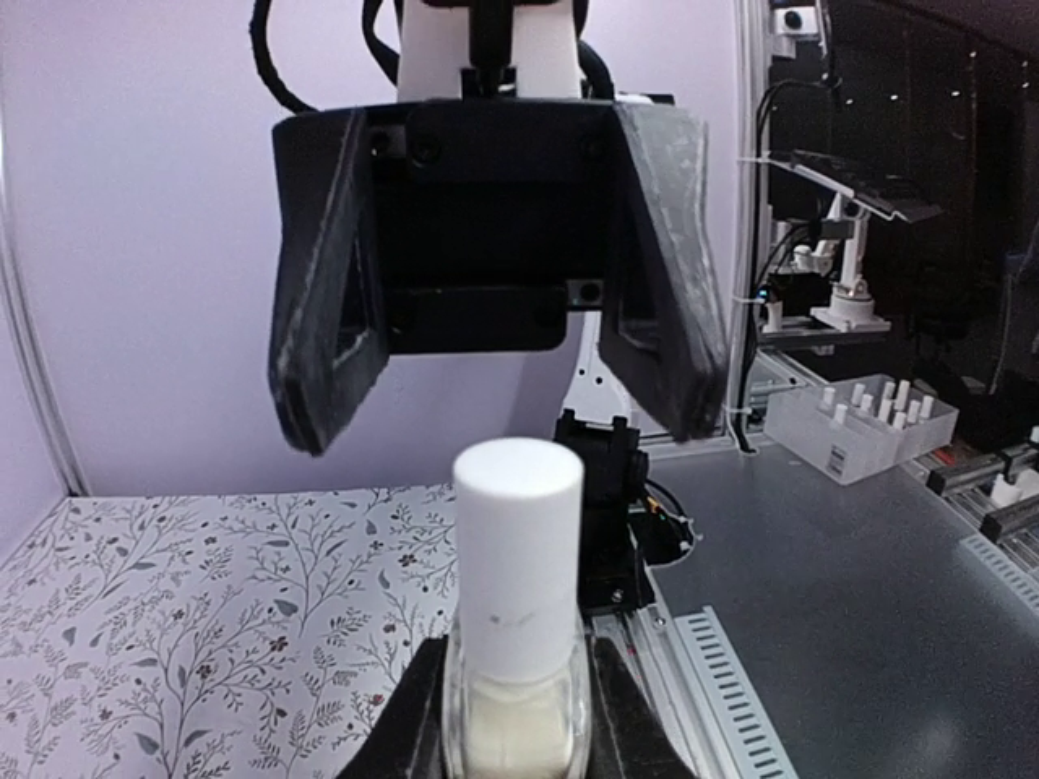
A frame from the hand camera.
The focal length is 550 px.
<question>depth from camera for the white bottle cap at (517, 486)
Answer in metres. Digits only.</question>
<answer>0.060</answer>
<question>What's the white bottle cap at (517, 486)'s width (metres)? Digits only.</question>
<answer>0.014</answer>
